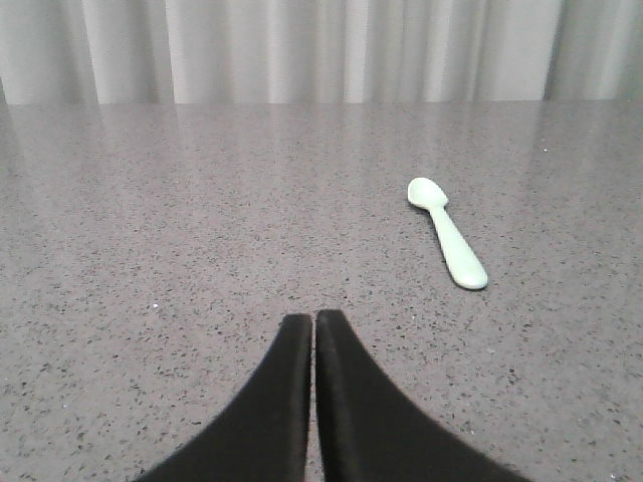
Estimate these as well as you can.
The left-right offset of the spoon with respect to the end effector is 10 centimetres right.
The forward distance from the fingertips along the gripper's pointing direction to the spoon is 30 centimetres.
